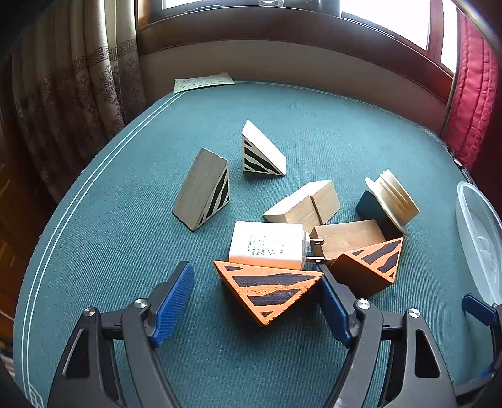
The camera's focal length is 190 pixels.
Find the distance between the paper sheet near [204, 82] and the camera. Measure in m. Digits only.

0.376

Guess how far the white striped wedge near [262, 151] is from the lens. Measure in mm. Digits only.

165

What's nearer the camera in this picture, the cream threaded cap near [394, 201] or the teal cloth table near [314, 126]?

cream threaded cap

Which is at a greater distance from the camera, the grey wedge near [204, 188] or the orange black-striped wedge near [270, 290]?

grey wedge

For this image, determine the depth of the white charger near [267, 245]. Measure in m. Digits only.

0.111

